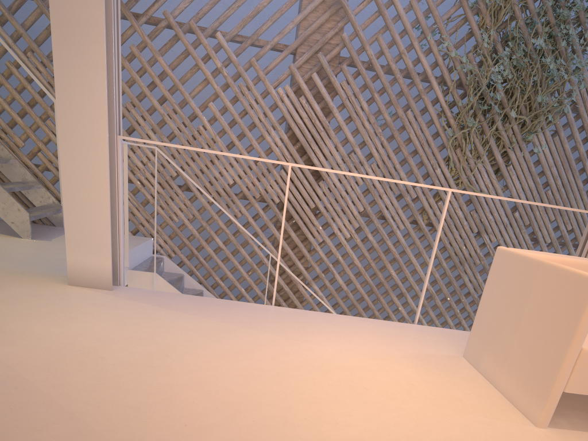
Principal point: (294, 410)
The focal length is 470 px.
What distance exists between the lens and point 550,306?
1.11 metres

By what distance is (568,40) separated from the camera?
2768 millimetres

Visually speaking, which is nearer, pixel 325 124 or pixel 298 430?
pixel 298 430

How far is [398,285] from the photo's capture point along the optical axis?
3234mm

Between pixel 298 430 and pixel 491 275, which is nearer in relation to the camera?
pixel 298 430

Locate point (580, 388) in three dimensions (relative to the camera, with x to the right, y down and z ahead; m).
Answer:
(0.65, -0.05, 1.07)

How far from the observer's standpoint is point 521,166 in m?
3.00

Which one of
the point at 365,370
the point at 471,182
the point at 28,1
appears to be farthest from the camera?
the point at 28,1

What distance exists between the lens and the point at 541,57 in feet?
9.20

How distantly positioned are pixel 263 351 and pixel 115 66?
1018 millimetres

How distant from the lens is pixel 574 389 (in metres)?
1.07

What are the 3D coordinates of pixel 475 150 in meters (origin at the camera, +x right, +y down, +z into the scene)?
(1.13, -1.62, 2.95)

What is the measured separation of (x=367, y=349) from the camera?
1.47 m

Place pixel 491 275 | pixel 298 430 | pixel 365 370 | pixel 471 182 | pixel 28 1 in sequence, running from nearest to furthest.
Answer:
pixel 298 430
pixel 365 370
pixel 491 275
pixel 471 182
pixel 28 1

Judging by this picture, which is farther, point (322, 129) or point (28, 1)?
point (28, 1)

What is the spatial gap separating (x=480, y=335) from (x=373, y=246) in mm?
1859

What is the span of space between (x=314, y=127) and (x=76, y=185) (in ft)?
5.88

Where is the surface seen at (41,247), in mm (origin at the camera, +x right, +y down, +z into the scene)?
(-1151, -742, 2155)

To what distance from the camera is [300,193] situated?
2962 mm

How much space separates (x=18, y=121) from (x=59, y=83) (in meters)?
1.48

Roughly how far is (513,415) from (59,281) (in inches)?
60.5

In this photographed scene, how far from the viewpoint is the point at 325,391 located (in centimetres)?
113

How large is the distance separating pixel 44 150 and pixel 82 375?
226cm
